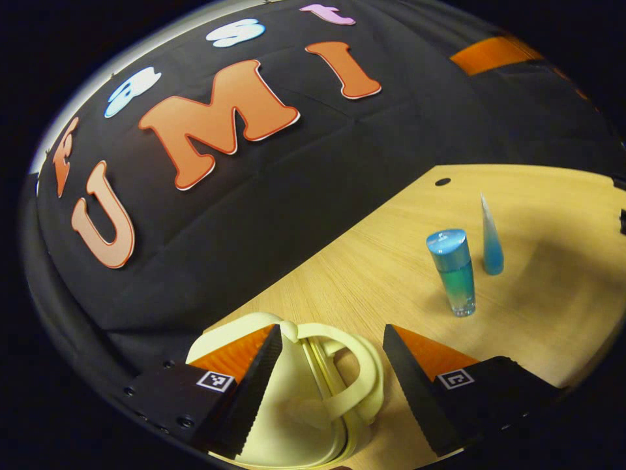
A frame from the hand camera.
> is the spot at (x=237, y=166) nearer to camera compared to the bottle at (x=454, y=271)
no
> I'd like to know which is nearer the camera: the spot at (x=246, y=362) or the spot at (x=465, y=127).
the spot at (x=246, y=362)
> What's the camera depth reading for the spot at (x=437, y=261)?
0.164 metres
